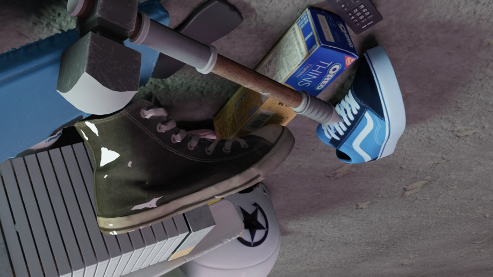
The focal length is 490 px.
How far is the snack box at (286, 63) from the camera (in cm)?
57.1
